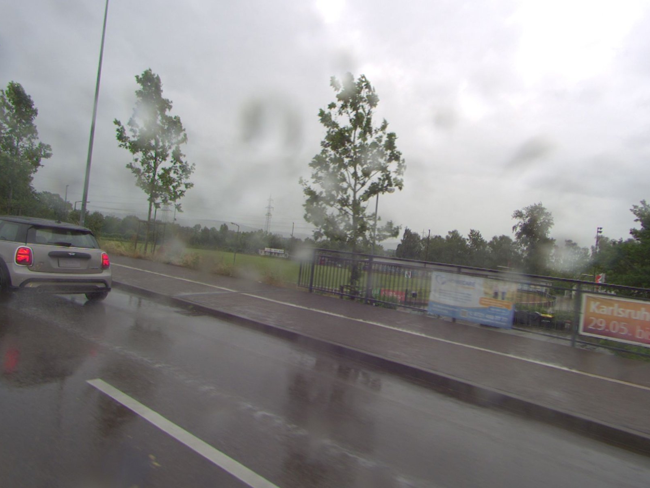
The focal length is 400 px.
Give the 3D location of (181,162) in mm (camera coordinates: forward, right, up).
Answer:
(20380, -7035, 3880)

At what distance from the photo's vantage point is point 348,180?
1244 centimetres

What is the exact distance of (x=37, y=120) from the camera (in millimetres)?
25506

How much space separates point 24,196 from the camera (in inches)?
1517

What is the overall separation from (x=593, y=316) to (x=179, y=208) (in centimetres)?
1750

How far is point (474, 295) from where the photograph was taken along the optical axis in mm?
8956

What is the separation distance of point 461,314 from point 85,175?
1884 cm

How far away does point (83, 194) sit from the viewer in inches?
784

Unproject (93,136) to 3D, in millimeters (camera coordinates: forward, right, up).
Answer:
(20215, -11127, 4994)

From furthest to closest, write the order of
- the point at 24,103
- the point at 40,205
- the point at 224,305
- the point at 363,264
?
the point at 40,205
the point at 24,103
the point at 363,264
the point at 224,305

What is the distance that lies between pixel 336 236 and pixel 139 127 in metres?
12.2

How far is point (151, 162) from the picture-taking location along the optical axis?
1933 cm

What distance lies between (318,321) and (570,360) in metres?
4.55

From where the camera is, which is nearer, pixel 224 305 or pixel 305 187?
pixel 224 305

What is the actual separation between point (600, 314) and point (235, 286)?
355 inches

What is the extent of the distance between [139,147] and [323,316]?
13282mm

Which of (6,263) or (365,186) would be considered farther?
(365,186)

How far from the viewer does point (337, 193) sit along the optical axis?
12955 mm

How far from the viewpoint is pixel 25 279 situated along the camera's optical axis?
21.0ft

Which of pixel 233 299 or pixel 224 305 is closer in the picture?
pixel 224 305

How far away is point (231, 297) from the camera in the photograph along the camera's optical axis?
32.4 feet

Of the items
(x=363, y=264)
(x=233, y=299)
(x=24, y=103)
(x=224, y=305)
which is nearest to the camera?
(x=224, y=305)

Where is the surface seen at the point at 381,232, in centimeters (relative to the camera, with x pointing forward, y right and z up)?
(1269, 182, 34)
